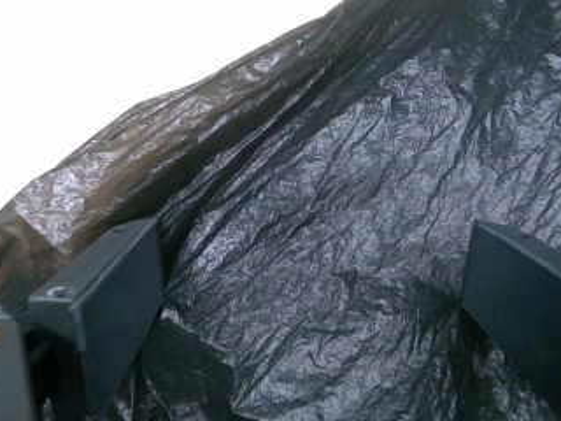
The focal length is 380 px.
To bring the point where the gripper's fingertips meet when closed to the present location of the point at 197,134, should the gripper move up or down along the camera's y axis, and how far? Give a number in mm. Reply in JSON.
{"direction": "up", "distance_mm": 30}

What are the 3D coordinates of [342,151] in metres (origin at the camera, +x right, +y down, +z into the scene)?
(0.022, -0.021, 0.135)

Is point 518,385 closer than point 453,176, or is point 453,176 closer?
point 518,385

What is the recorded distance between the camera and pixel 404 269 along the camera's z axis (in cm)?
11.5

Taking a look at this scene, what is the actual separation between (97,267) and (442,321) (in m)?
0.088

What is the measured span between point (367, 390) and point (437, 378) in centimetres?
1.8

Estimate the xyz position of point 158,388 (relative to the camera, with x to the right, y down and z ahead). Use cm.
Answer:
(-3.0, 4.3, 9.2)

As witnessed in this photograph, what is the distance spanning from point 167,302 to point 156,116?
0.185 feet

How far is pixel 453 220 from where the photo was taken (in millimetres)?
124

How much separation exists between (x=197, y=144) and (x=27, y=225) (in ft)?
0.168

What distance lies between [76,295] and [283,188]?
76 mm

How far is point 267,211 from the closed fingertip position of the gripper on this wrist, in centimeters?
1.6

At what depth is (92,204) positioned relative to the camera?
101mm

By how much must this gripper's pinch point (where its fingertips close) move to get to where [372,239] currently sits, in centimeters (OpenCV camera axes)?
(2.2, 0.3, 0.9)

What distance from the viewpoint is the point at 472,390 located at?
95 millimetres

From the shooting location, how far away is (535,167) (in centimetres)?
13.3

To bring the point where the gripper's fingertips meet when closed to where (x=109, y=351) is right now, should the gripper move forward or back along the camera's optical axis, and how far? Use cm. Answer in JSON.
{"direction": "back", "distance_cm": 4.2}

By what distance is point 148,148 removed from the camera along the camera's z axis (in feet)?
0.364

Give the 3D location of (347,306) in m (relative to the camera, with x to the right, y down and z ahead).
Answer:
(0.019, 0.027, 0.109)

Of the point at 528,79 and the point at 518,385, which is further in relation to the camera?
the point at 528,79

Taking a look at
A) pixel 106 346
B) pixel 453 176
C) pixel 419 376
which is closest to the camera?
pixel 106 346

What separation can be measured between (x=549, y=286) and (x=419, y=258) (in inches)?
1.79

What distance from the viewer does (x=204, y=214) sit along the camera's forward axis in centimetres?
12.0

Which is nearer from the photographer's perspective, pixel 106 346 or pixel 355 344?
pixel 106 346

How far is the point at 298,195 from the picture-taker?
12.5cm

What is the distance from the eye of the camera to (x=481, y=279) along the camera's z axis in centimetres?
9.3

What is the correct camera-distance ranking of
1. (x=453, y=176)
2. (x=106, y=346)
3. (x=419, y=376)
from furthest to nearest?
(x=453, y=176)
(x=419, y=376)
(x=106, y=346)
